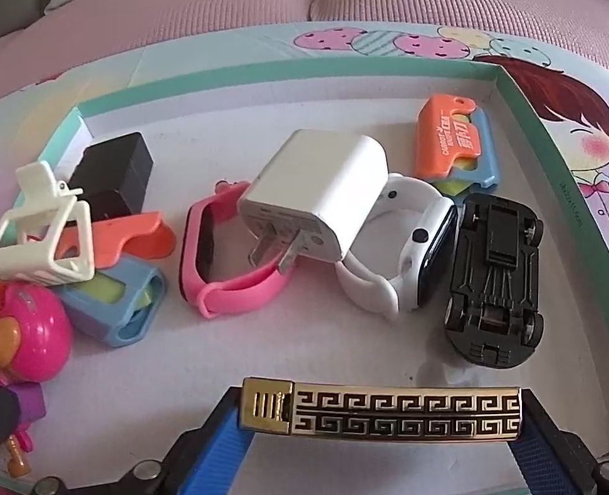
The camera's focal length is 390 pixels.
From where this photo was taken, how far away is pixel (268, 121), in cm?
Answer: 22.7 cm.
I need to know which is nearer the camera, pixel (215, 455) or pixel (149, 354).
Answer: Pixel (215, 455).
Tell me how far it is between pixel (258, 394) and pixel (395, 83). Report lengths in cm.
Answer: 20.1 cm.
